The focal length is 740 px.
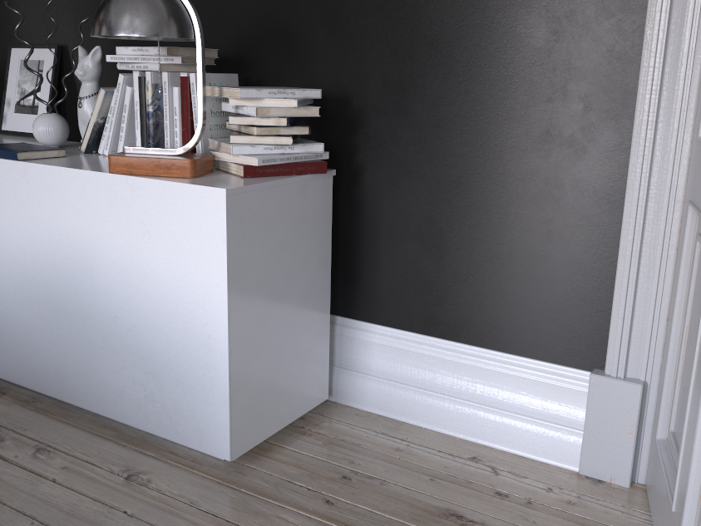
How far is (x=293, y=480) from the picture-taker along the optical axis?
7.36 feet

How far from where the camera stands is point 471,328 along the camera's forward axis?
247cm

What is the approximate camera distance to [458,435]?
2.53 m

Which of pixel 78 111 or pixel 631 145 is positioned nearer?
pixel 631 145

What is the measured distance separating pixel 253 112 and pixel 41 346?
3.83 ft

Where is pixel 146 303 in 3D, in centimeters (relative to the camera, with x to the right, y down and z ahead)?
(-63, 13, 231)

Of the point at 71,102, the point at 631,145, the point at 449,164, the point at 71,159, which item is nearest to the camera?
the point at 631,145

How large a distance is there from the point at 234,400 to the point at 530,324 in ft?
3.14

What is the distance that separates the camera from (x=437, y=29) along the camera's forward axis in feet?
7.60

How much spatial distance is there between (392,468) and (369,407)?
0.40m

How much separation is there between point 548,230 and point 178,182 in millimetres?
1123

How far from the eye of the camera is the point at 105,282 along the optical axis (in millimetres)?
2390

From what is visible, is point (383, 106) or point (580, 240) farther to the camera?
point (383, 106)

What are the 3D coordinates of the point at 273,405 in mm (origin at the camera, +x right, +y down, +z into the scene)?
(-252, 466, 2411)

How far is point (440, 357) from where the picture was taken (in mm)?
2529

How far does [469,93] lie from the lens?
90.7 inches

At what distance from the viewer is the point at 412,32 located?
7.75ft

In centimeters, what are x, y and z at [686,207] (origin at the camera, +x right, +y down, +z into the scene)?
(91, -15, 199)

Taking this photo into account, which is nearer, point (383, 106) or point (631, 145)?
point (631, 145)

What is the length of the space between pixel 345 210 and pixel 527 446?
101 cm

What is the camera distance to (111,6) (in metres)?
2.10

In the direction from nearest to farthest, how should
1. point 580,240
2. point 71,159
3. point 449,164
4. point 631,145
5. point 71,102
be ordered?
point 631,145 → point 580,240 → point 449,164 → point 71,159 → point 71,102

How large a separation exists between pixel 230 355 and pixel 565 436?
108cm
